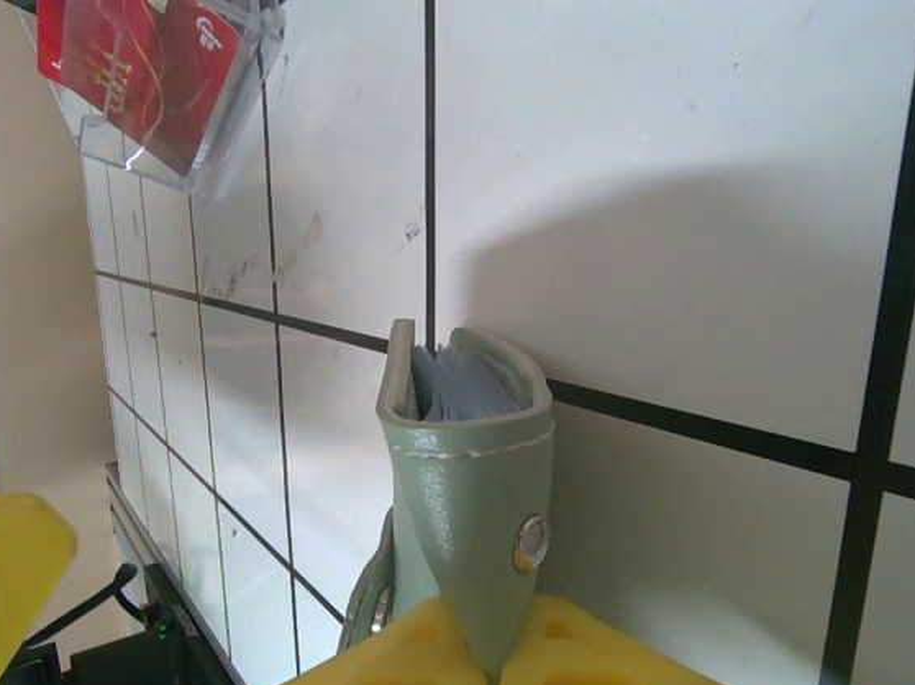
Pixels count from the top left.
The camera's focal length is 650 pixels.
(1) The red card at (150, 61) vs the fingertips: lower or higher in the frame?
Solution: The red card at (150, 61) is higher in the frame.
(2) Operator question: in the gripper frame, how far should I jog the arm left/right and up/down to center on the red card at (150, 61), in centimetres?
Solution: Go 11.5 centimetres to the left and 7.8 centimetres up.
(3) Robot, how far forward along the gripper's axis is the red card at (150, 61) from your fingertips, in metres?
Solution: Around 0.179 metres forward.
